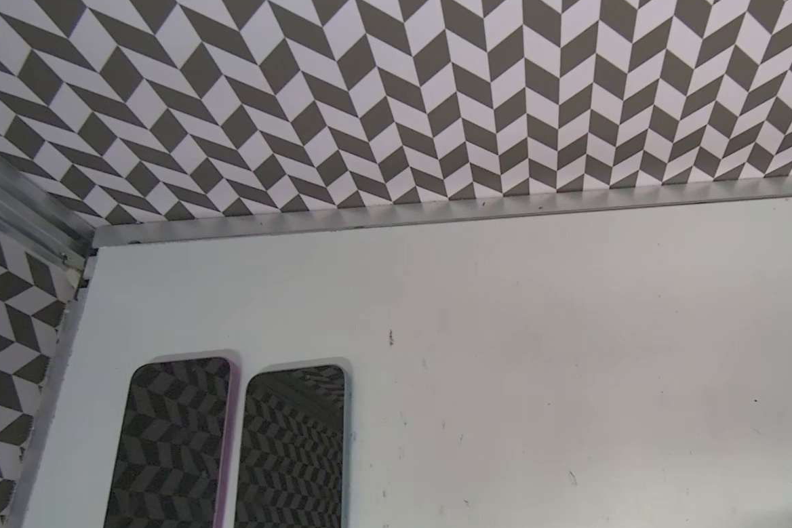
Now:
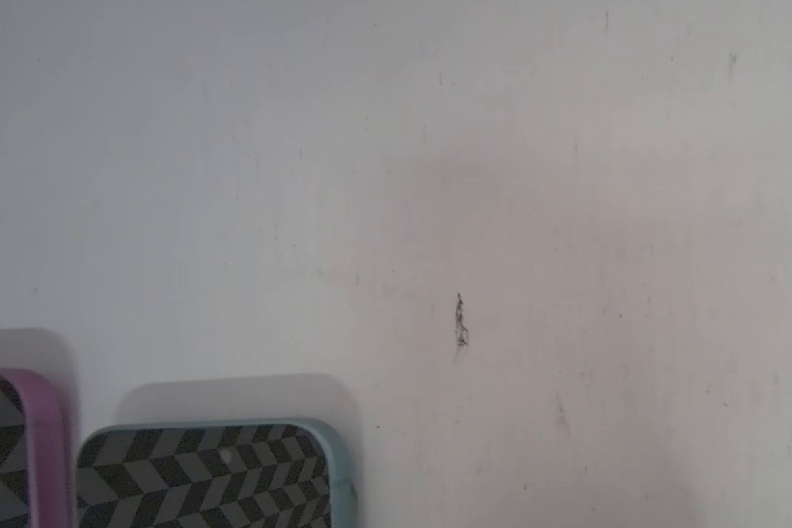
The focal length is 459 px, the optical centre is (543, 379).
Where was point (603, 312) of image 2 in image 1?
[436, 330]
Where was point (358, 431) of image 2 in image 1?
[351, 372]
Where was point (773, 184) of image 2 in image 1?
[487, 292]
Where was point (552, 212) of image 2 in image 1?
[421, 302]
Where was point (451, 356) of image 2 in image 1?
[387, 347]
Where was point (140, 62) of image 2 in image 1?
[279, 262]
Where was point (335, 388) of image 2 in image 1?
[343, 359]
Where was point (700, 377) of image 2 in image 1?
[467, 347]
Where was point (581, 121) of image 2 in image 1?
[430, 277]
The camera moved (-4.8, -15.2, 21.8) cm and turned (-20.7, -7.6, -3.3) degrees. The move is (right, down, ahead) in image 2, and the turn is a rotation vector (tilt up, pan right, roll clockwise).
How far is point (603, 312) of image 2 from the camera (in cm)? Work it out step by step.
Match in image 1: (436, 330)
Lens distortion: small
With the camera's turn undone = (436, 330) rotated by (20.7, 7.6, 3.3) degrees = (499, 145)
Disparity in y = 145 − 312 = -167 px
Pixels from centre = 145 − 379 = -234 px
Depth = (focal length × move down − pixels from centre × move ahead) / disparity = (459 × (-15.2) − (-234) × 21.8) / (-167) = (-6976.8 − (-5101.2)) / (-167) = -1875.6 / (-167) = 11.2 cm
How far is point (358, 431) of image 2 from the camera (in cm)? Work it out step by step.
Match in image 1: (351, 372)
Lens distortion: small
With the camera's turn undone = (351, 372) rotated by (20.7, 7.6, 3.3) degrees = (414, 192)
Disparity in y = 192 − 431 = -239 px
Pixels from centre = 192 − 379 = -187 px
Depth = (focal length × move down − pixels from centre × move ahead) / disparity = (459 × (-15.2) − (-187) × 21.8) / (-239) = (-6976.8 − (-4076.6)) / (-239) = -2900.2 / (-239) = 12.1 cm
